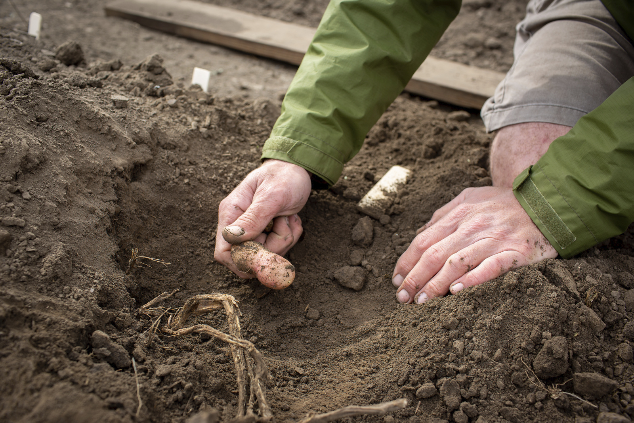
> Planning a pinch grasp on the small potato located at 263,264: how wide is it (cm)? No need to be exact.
3
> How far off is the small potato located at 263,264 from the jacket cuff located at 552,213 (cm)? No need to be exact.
32
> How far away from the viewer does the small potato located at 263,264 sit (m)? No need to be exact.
0.49
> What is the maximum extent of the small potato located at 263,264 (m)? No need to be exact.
0.08
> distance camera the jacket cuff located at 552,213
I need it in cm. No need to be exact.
49
